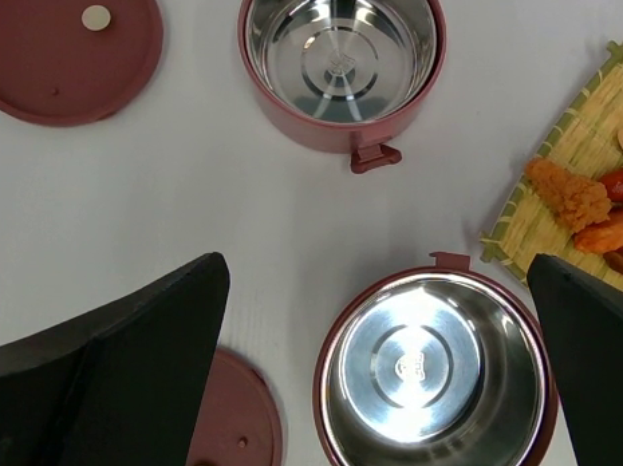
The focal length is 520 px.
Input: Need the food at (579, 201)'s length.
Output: Approx. 6.0 cm.
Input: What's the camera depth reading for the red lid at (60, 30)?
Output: Approx. 39.8 cm.
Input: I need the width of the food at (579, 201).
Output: Approx. 3.8 cm.
